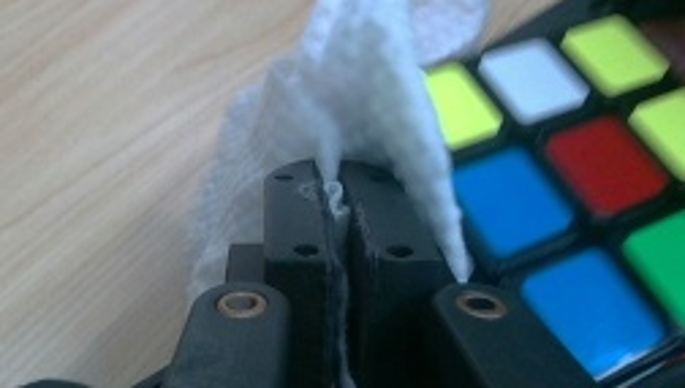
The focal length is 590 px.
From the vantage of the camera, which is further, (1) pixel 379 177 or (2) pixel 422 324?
(1) pixel 379 177

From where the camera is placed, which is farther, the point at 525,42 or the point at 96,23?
the point at 96,23

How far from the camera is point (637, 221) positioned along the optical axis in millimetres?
94

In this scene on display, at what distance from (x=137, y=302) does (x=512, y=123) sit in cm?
12.0

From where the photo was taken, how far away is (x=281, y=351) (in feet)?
0.205

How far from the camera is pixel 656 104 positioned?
0.352 ft

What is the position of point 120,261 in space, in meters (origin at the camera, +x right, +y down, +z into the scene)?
(-0.069, 0.021, 0.176)

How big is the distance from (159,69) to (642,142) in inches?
6.79

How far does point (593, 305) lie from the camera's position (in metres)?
0.087

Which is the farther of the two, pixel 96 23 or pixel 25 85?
pixel 96 23

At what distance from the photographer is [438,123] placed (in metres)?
0.094

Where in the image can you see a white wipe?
[362,71]

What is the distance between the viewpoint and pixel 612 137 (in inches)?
4.03

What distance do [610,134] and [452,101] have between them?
1.02 inches

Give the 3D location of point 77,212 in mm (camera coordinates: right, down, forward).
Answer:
(-86, 6, 182)

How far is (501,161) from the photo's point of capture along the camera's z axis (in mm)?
100

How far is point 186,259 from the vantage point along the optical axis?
181 mm
